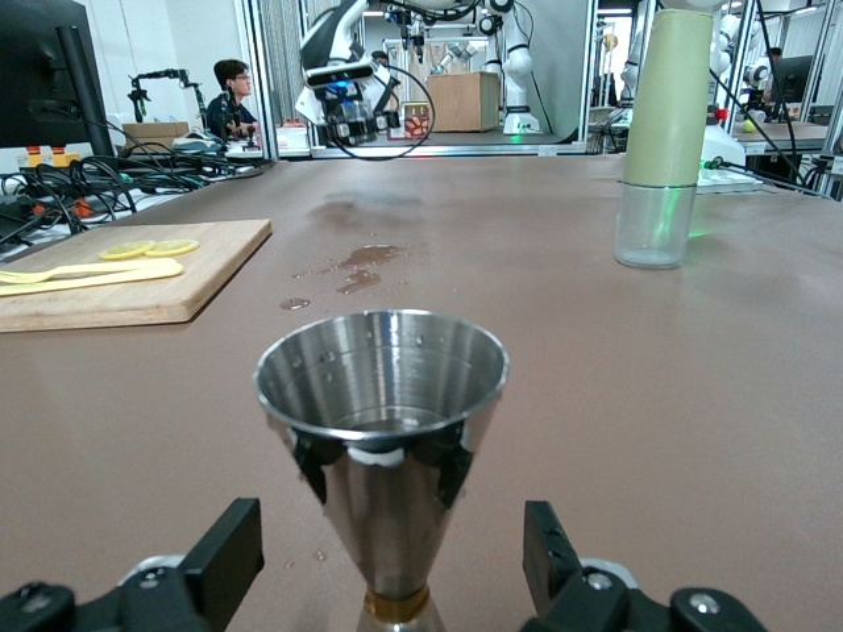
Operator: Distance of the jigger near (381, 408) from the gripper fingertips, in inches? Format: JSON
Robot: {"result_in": 2.6}
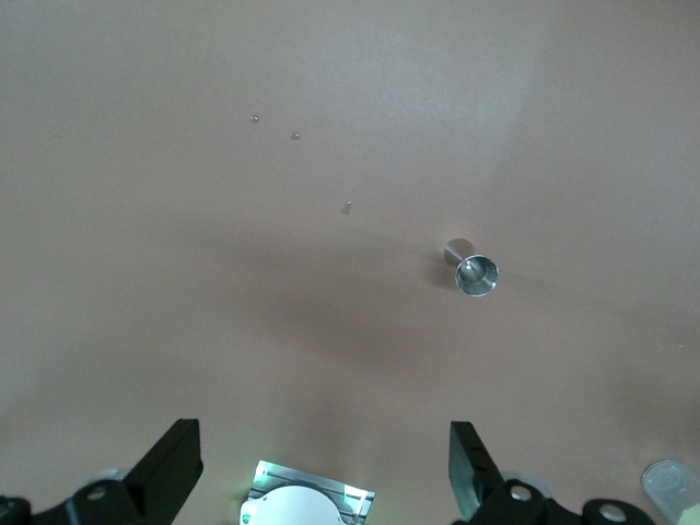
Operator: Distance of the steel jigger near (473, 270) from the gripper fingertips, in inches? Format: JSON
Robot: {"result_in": 14.6}
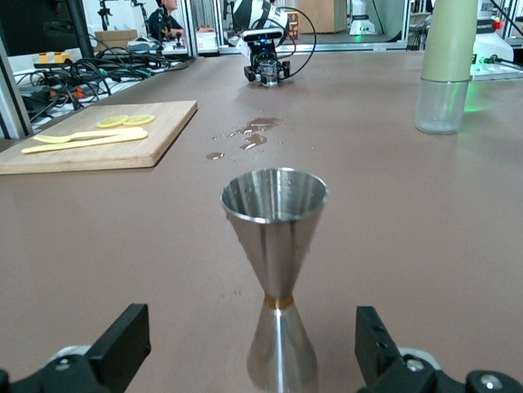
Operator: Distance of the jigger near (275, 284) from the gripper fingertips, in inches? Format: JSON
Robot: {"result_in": 0.6}
